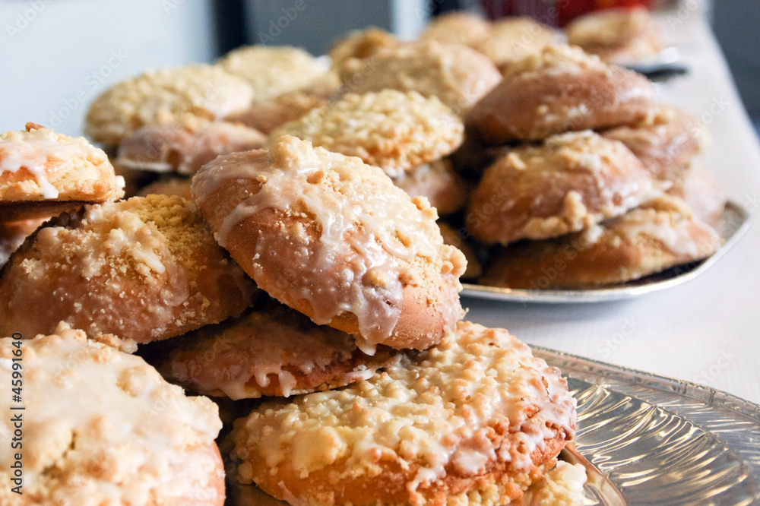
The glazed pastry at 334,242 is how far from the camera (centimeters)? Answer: 34.1 cm
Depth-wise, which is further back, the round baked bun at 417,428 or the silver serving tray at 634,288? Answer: the silver serving tray
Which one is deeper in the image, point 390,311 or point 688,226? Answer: point 688,226
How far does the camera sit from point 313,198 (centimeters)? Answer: 34.9 cm
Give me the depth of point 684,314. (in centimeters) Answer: 50.8 cm
